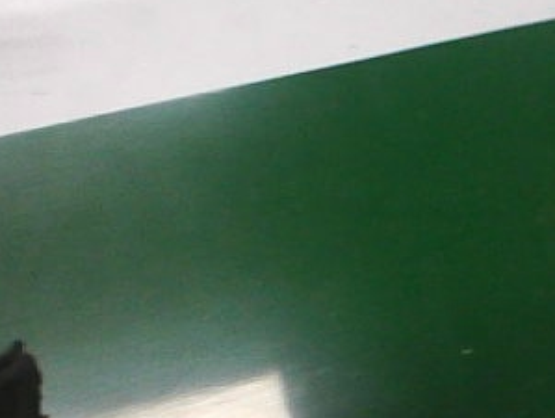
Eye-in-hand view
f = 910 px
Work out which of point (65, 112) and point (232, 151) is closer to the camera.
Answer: Point (232, 151)
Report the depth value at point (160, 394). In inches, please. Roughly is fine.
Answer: 10 in
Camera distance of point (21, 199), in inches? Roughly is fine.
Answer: 10 in
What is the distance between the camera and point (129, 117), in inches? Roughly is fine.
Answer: 10 in
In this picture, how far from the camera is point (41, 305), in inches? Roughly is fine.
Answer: 10 in
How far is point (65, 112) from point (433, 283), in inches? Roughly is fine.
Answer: 6 in
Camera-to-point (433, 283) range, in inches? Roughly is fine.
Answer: 10 in
